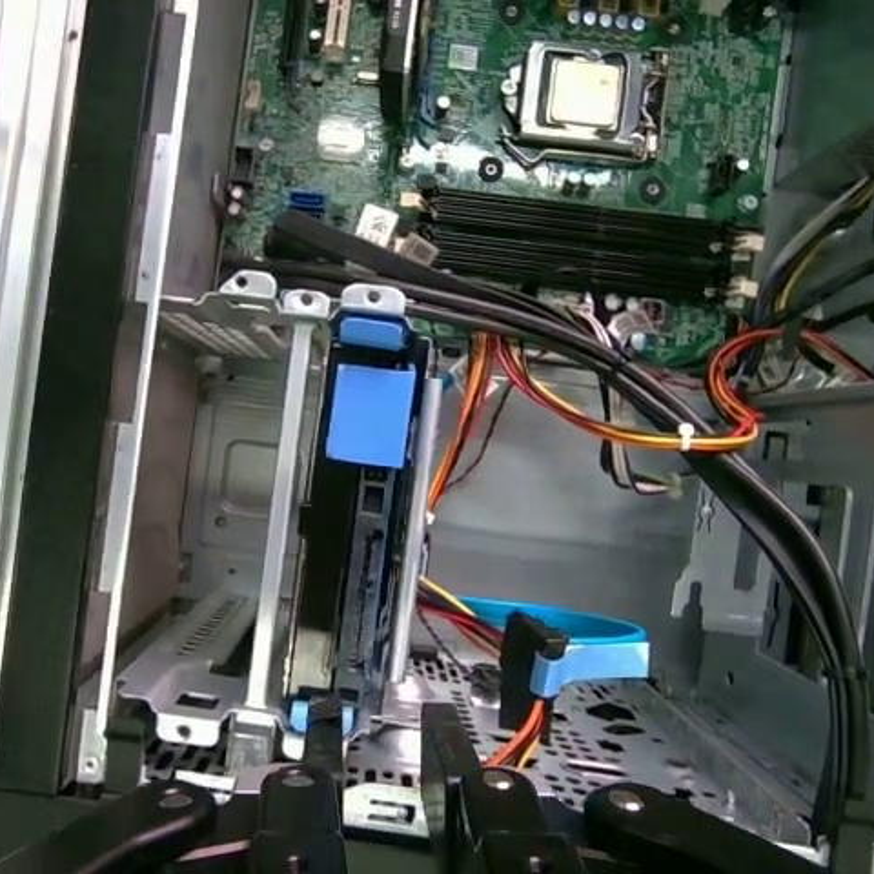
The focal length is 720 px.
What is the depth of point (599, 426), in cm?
25.4
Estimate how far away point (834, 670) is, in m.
0.21
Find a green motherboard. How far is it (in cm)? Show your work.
Position in the image: (317, 137)
Opposite edges: (239, 127), (769, 127)
Apparent size = 769 - 239 = 530 px
Physical size ≈ 24.6 cm
Distance from the camera = focal length * physical size / apparent size = 720 * 24.6 / 530 = 33.4 cm
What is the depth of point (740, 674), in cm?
29.9
